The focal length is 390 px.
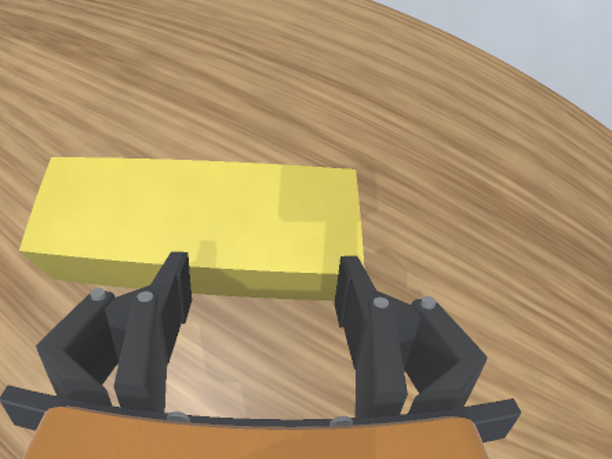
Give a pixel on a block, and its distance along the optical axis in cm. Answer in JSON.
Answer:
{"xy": [200, 215], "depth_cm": 17.6}

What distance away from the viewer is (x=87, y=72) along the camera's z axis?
265 mm

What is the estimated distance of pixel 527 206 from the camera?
0.26 metres

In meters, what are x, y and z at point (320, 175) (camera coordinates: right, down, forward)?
(0.007, -0.027, 0.195)

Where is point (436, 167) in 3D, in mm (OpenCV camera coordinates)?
(91, -42, 261)

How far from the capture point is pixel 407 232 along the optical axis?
9.20 inches

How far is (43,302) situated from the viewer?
0.18 meters

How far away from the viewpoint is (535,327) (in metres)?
0.21

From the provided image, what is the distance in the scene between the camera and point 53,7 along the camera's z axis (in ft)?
1.01

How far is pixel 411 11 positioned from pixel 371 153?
1.343ft

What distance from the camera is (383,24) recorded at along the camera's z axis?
13.31 inches

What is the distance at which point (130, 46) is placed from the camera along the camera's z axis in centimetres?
28.4
